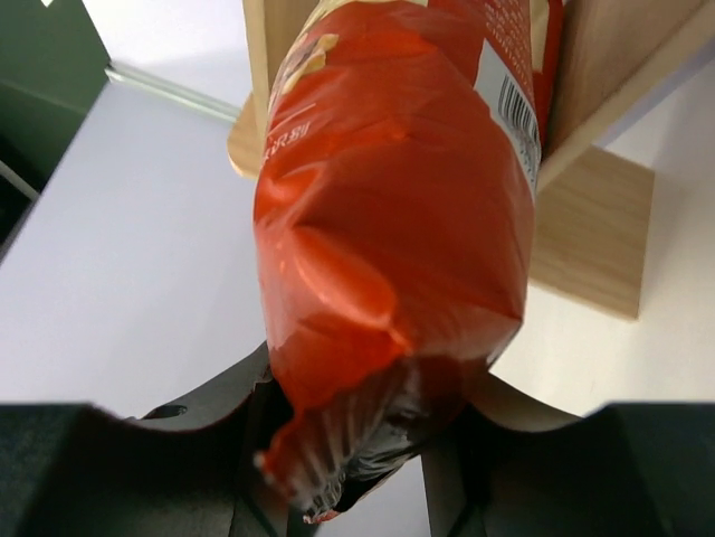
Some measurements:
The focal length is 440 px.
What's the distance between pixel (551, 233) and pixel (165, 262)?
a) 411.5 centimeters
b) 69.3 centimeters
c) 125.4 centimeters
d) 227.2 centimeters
b
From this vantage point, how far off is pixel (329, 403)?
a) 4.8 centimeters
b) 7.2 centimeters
b
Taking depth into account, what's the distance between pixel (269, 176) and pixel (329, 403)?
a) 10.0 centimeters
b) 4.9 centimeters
b
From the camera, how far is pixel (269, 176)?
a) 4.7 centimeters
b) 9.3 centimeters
b
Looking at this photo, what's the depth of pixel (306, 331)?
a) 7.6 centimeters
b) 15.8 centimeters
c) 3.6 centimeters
a
